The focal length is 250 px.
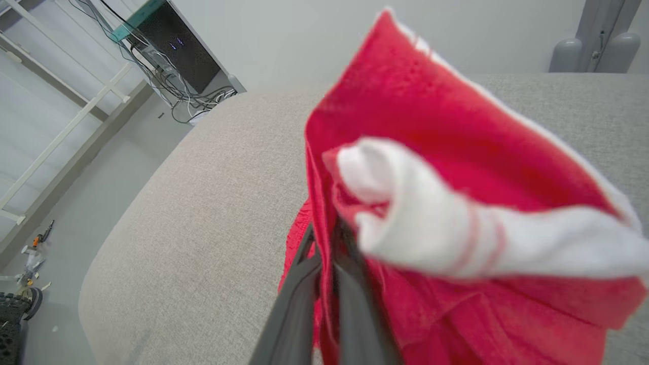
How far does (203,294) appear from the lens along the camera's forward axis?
0.799 feet

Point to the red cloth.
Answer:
[456,167]

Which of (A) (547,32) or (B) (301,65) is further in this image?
(B) (301,65)

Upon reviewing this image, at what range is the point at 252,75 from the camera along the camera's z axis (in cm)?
86.4

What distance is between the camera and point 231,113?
46.0cm

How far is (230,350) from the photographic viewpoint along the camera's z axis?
7.94 inches

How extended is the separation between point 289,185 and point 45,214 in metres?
2.09

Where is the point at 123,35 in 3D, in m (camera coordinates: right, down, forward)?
(-0.931, -0.784, 1.119)

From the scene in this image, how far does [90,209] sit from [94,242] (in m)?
0.31

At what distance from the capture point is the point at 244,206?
0.927ft

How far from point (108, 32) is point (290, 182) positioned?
1.56 m

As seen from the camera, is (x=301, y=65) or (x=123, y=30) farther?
(x=123, y=30)

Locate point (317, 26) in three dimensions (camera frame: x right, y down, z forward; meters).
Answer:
(-0.015, -0.433, 0.601)

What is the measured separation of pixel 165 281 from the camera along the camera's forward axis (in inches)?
11.08

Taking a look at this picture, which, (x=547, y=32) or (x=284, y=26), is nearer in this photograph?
(x=547, y=32)

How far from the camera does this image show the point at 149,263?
0.31 meters

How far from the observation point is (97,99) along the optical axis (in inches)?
64.01

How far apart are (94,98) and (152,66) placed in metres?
0.72
